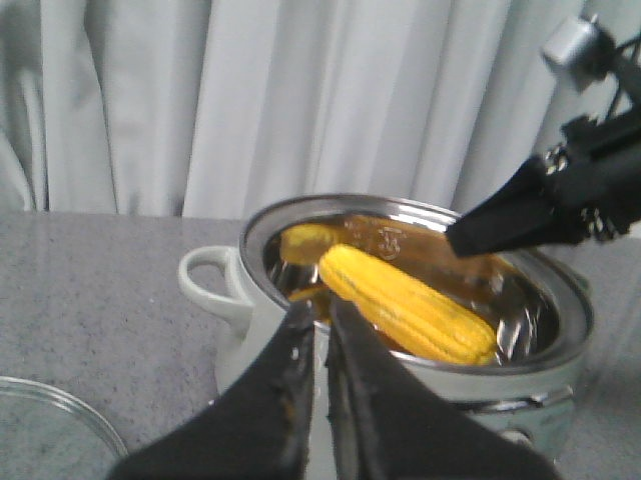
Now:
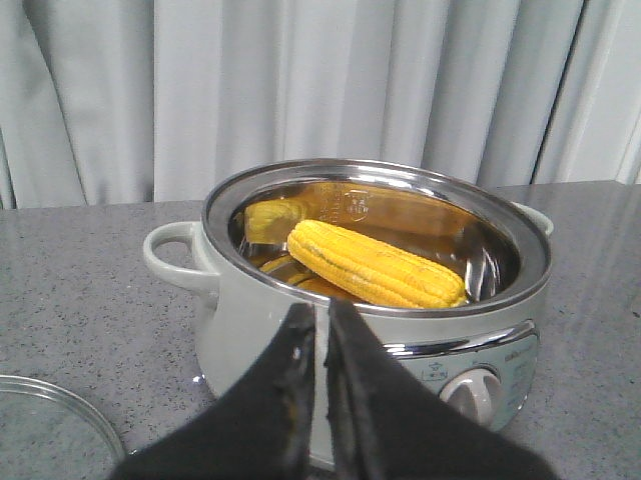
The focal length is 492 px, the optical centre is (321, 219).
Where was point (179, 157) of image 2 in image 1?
[213, 175]
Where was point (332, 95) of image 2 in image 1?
[369, 129]
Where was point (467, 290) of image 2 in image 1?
[498, 345]
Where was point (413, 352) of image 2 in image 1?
hidden
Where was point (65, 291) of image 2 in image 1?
[89, 298]
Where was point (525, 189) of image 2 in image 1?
hidden
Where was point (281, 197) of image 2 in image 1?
[317, 225]
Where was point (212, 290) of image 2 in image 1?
[243, 320]
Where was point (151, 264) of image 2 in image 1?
[185, 284]
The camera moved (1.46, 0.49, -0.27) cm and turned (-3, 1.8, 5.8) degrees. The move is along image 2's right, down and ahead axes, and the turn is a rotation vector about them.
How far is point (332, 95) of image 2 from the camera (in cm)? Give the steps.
Match in image 1: (369, 129)
Lens distortion: small
Corrected for the turn = (369, 129) rotated by (3, -1.8, -5.8) degrees = (343, 99)
Disparity in x = 343 - 332 = 11 px
Pixels from centre = 343 - 321 = 22 px
Depth = (focal length · move right - pixels from centre · move ahead) / disparity = (492 · 1.46 - 22 · (-0.27)) / 11 = (718.32 - (-5.94)) / 11 = 724.26 / 11 = 65.8 cm
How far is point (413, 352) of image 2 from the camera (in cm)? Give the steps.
Match in image 1: hidden, so can't triangulate
Estimated depth ≈ 25.2 cm
